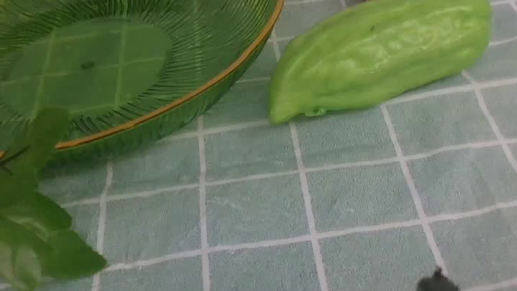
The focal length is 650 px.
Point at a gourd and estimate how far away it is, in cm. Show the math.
Location: (382, 47)
Opposite edges: (269, 92), (490, 6)
Apparent span = sqrt((490 - 269)^2 + (92 - 6)^2) = 237 px
True span: about 12.0 cm
Distance from the camera = focal length * true span / apparent span = 650 * 12.0 / 237 = 32.9 cm
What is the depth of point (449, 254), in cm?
26.4
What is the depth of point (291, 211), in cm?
29.2
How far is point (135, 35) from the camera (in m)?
0.423
